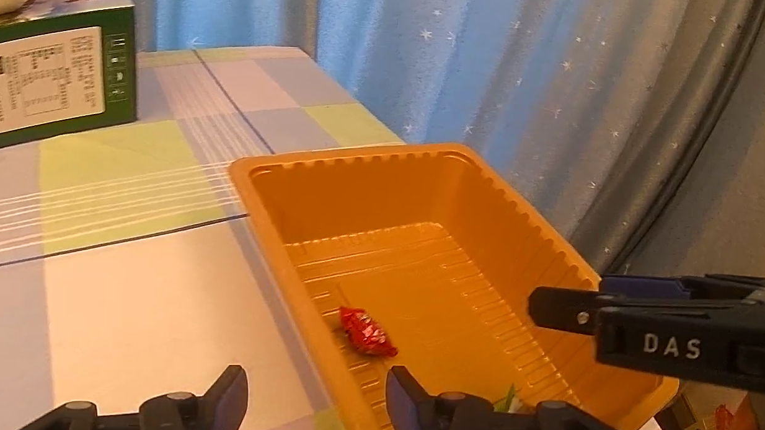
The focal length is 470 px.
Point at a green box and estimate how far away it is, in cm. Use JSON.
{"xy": [50, 68], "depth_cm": 36.1}
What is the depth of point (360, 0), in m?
0.71
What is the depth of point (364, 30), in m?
0.77
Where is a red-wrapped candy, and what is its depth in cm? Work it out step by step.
Position in the image: (367, 334)
Opposite edges: (350, 307), (379, 355)
Size in pixels = sqrt((379 - 350)^2 + (355 - 307)^2) = 56 px
True size ≈ 3.6 cm
Depth = focal length * true size / size in pixels = 470 * 3.6 / 56 = 30.2 cm
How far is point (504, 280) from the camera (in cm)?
34.7
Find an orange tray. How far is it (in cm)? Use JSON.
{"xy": [418, 236], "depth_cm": 38.9}
